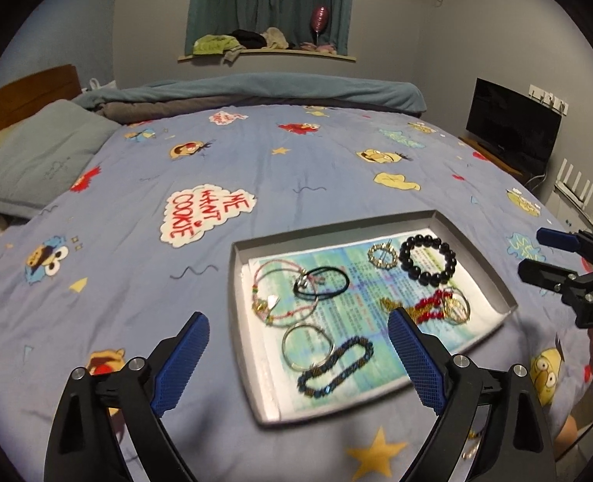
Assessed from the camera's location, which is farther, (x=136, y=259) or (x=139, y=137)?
(x=139, y=137)

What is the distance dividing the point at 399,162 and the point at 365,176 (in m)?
0.160

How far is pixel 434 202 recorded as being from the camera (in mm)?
390

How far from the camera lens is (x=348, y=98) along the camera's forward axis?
979mm

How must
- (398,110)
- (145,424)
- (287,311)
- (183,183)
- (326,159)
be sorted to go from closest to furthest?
(145,424), (287,311), (183,183), (326,159), (398,110)

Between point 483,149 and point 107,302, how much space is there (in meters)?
1.882

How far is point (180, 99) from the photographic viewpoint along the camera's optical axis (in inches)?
32.59

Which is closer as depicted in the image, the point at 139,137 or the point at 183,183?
the point at 183,183

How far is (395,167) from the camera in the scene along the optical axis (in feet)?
1.628

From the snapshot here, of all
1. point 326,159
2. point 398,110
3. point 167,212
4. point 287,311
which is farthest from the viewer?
point 398,110

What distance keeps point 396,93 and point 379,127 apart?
0.473m

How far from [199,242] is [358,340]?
0.226m

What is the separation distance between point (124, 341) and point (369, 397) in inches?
9.28

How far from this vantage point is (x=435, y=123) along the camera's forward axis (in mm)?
1715

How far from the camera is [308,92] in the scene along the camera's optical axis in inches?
37.75

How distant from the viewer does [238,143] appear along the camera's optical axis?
22.50 inches

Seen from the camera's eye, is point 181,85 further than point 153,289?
Yes

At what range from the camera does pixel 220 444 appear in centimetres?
12.6

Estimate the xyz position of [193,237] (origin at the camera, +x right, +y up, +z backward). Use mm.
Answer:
(-139, 5, -300)

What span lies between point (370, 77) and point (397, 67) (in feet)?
1.159

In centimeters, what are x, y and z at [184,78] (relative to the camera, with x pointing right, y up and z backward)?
(-99.5, 144.3, -158.2)

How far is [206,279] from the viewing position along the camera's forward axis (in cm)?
25.2

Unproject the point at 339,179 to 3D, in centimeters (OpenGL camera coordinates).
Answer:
(8.0, 11.6, -43.5)
